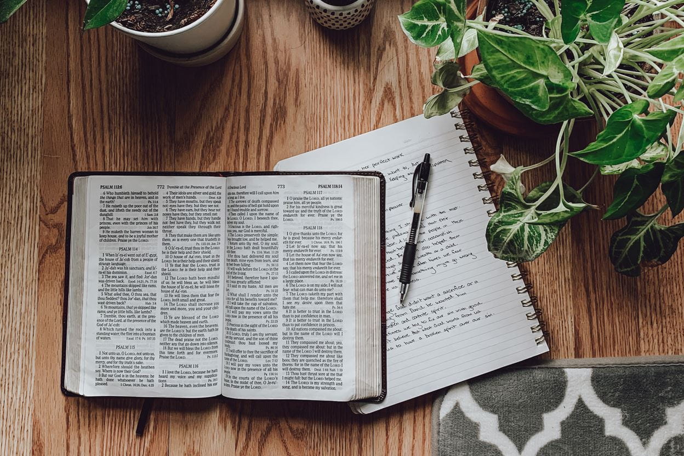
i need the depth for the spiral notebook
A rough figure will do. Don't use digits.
seventy-three centimetres
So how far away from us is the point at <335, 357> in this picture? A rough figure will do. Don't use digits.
seventy-one centimetres
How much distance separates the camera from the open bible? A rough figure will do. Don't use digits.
seventy-two centimetres
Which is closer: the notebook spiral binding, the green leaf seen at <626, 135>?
the green leaf
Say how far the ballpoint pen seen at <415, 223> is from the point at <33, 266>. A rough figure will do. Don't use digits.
thirty-seven centimetres
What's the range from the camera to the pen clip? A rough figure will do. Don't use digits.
seventy-two centimetres
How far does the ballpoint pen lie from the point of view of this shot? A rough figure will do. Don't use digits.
seventy-two centimetres
